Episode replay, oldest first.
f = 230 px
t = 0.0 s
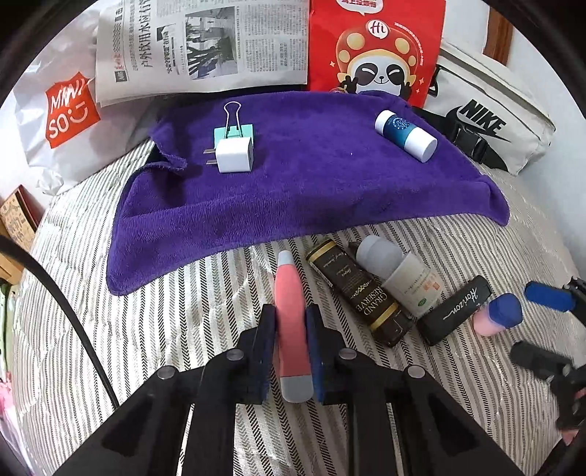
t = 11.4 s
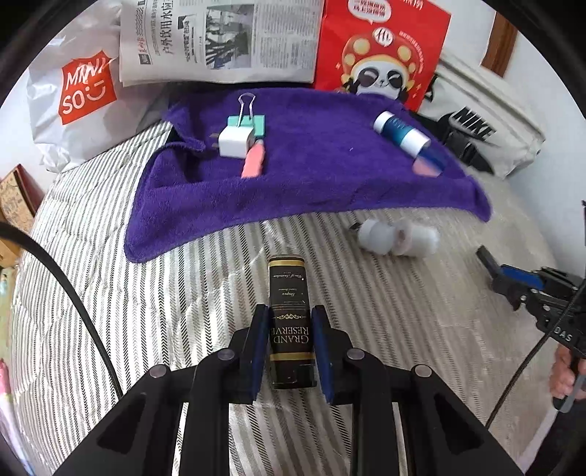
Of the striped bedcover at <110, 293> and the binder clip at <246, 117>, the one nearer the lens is the striped bedcover.
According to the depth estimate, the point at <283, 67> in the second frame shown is 9.0 inches from the camera.
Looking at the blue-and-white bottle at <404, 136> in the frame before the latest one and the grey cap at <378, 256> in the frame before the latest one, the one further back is the blue-and-white bottle.
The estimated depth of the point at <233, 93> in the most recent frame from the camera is 9.3 inches.
